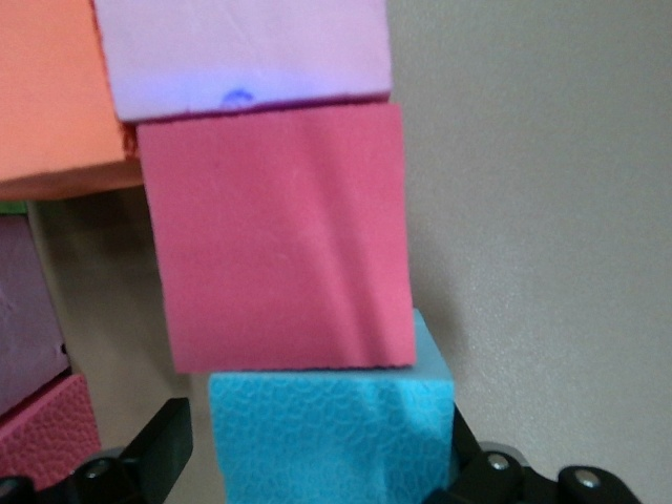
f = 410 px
[request] Splitting the image with a vertical line between the light blue block at (305, 436) and the lilac-pink block at (34, 357), is the light blue block at (305, 436) in the left or right part? Return JSON.
[reply] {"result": "right"}
[request] To set a sponge in the same half of the image as the lilac-pink block at (34, 357), should the robot put it in the left or right half? Return JSON.
[reply] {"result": "left"}
